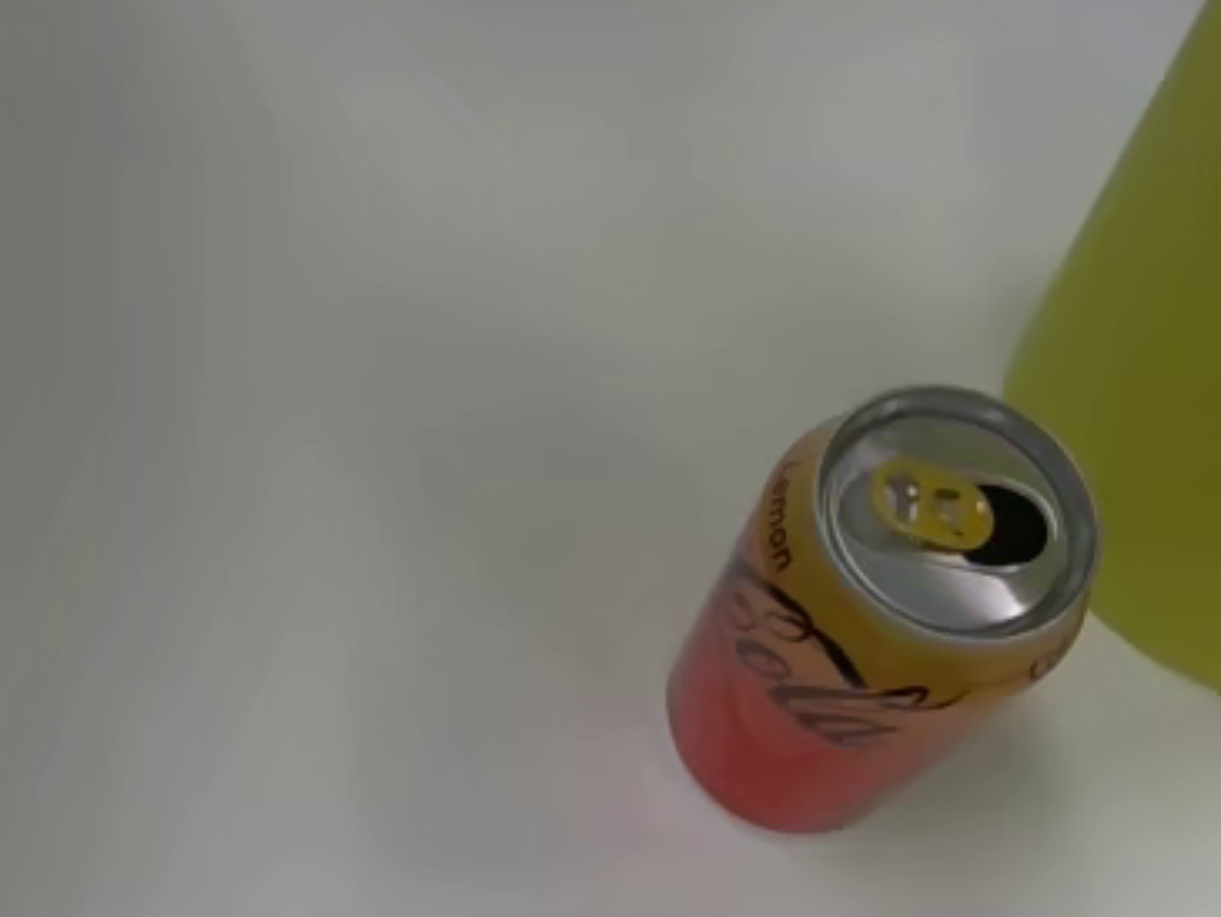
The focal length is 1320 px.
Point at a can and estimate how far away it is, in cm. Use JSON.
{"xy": [874, 617], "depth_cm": 24.5}
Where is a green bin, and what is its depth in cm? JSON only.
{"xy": [1172, 389], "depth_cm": 30.7}
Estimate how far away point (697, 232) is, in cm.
44.2
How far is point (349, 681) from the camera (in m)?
0.36
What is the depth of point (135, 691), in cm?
35.0
